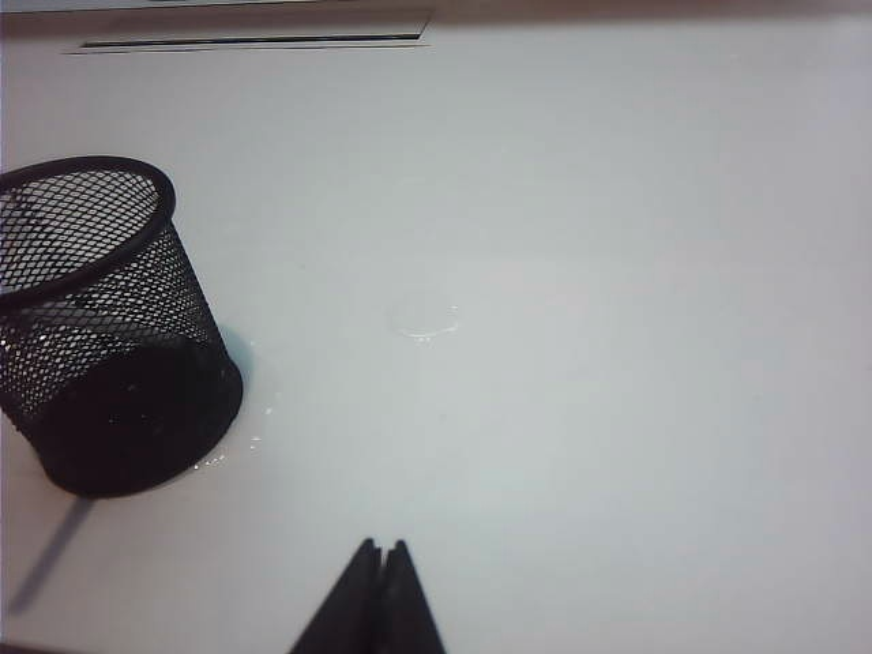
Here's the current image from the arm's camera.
the holder near (112, 341) from gripper fingertips - 15.2 cm.
